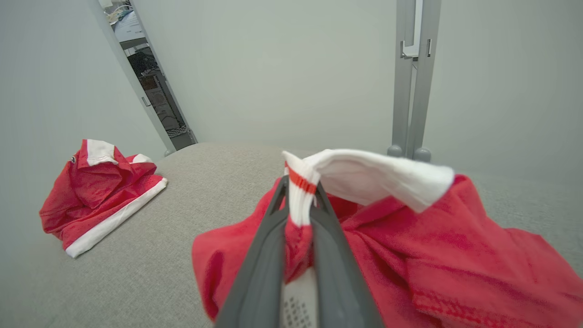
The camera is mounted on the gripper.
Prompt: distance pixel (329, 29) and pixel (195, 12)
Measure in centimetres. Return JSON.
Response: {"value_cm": 48}

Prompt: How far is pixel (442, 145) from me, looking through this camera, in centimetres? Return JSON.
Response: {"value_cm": 56}

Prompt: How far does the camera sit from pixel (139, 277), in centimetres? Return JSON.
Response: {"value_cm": 26}

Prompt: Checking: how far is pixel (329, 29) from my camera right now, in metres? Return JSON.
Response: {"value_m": 0.55}

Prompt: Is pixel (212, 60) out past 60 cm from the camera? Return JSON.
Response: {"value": true}

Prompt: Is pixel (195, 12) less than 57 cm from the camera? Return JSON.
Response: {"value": false}

